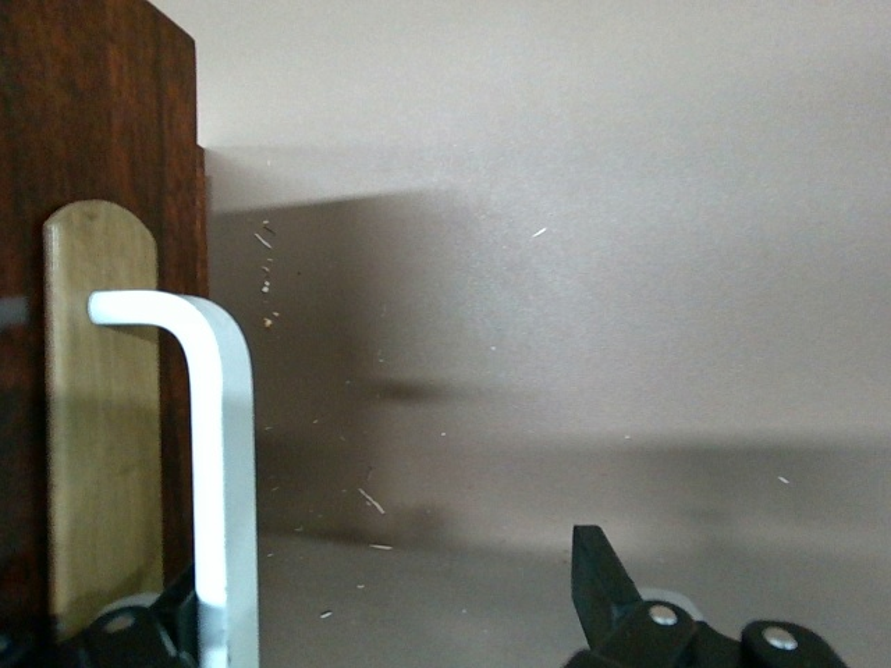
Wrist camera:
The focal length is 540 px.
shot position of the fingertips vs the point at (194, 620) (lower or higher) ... higher
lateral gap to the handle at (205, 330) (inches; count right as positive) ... -1.6
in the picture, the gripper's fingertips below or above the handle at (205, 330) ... below
